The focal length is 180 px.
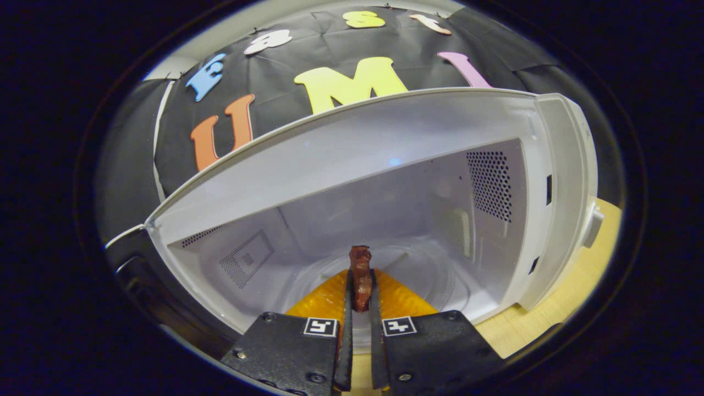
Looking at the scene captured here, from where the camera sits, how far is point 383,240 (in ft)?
1.102

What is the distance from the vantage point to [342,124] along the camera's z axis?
0.058 m

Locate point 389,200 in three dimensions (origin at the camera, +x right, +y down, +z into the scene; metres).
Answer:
(0.066, -0.004, 0.319)

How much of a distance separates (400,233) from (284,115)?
1.656 feet

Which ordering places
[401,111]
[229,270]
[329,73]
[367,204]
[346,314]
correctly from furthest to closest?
[329,73] > [367,204] > [229,270] > [346,314] > [401,111]

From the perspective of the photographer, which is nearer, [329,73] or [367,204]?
[367,204]

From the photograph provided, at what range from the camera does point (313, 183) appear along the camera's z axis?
0.064 m

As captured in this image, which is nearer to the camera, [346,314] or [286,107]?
[346,314]

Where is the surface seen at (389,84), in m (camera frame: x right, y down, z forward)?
(0.116, -0.427, 0.440)

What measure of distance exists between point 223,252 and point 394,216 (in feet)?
0.948

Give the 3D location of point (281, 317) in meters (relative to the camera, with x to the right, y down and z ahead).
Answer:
(-0.035, 0.063, 0.062)

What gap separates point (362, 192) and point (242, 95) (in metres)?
0.611

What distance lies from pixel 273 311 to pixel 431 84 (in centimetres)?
76.5

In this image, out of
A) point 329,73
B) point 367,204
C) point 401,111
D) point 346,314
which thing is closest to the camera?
point 401,111

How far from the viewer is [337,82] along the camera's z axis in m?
0.445

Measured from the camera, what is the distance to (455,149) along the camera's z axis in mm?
58

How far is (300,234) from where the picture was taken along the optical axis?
34.2cm

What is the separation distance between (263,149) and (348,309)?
100 millimetres

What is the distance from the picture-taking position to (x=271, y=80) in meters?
0.437

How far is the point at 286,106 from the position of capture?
45.6 cm

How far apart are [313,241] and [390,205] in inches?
6.79

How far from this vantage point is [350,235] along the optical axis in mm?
340

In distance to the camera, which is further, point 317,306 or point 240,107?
point 240,107
